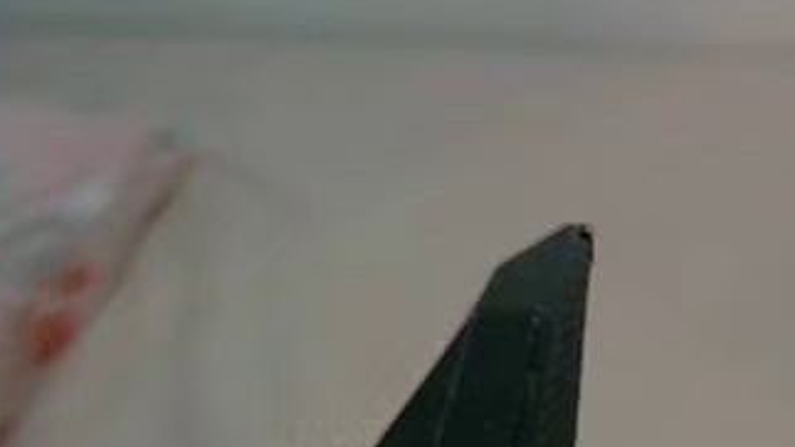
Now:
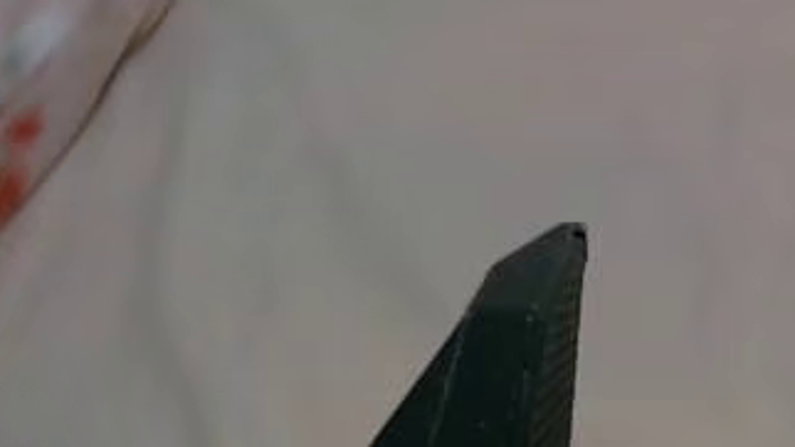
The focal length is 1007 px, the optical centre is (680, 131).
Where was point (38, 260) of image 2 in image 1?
[86, 391]
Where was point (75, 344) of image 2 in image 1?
out of view
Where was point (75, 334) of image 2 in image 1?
out of view
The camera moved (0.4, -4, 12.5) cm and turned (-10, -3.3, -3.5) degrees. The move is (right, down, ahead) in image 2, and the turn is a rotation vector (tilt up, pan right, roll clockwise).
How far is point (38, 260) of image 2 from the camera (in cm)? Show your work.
In image 1: (86, 391)
Lens distortion: small
Without the rotation = (86, 391) rotated by (10, 3.3, 3.5) degrees = (167, 172)
Parallax in x = 167 - 38 = 129 px
Pixels from centre = 167 - 680 = -513 px
Depth = (focal length · move right - pixels from centre · move ahead) / parallax = (1007 · 0.4 - (-513) · 12.5) / 129 = (402.8 - (-6412.5)) / 129 = 6815.3 / 129 = 52.8 cm
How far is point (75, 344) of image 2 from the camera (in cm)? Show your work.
In image 1: out of view, so can't triangulate
Estimated depth ≈ 49.2 cm
